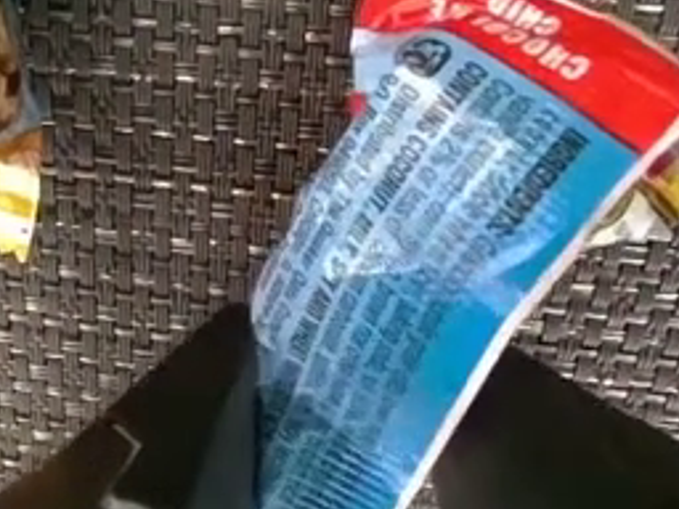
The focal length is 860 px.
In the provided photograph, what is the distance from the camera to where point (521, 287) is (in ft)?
0.258

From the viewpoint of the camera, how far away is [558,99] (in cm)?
7.8

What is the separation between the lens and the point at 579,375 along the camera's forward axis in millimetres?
120

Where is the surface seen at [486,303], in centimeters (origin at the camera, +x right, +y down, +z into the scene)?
(1.3, 0.4, 8.0)

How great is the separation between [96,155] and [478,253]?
5.3 centimetres

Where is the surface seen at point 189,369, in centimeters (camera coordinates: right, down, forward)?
(-1.5, 1.1, 8.5)

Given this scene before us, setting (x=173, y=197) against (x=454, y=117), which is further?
(x=173, y=197)

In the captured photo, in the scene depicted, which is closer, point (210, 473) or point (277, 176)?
point (210, 473)

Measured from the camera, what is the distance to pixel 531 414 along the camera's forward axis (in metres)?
0.078

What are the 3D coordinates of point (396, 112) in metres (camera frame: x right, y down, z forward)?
(0.005, -0.014, 0.084)

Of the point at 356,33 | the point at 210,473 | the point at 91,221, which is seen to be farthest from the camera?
the point at 91,221

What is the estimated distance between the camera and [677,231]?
0.360ft

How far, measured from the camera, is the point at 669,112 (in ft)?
0.251

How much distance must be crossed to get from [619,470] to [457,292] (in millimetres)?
21

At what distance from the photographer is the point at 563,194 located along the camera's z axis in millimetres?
77

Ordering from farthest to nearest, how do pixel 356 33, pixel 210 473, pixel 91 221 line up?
pixel 91 221
pixel 356 33
pixel 210 473

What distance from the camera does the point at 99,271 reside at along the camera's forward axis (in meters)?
0.115

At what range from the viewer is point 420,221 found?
8.2cm

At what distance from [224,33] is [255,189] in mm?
20

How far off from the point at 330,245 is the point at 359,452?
0.020 m

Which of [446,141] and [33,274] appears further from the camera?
[33,274]
